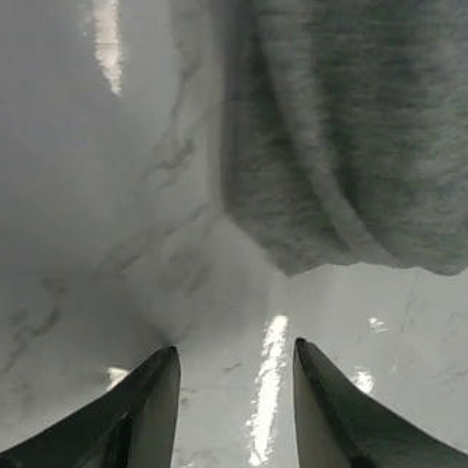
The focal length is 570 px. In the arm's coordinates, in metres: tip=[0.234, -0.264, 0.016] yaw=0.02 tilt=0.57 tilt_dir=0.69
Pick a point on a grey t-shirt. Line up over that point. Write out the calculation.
Grey t-shirt: pixel (460, 99)
Going straight down, the gripper lands at: (215, 343)
Gap right in the picture ~ 0.032 m
Gap up in the picture ~ 0.069 m
Picture right, in the arm's axes = (cos(yaw), sin(yaw)) = (cos(0.02), sin(0.02)) = (1.000, 0.020)
Picture up, in the arm's axes = (-sin(yaw), cos(yaw)) = (-0.020, 1.000)
Move = gap right * picture right + gap up * picture up = 0.032 * (1.000, 0.020) + 0.069 * (-0.020, 1.000) = (0.031, 0.070) m
New position = tip + move = (0.234, -0.264) + (0.031, 0.070) = (0.265, -0.194) m
Length of the move = sqrt(0.031**2 + 0.070**2) = 0.077 m
Lined up to begin with (within 0.02 m)? 0.077 >= 0.02, so no
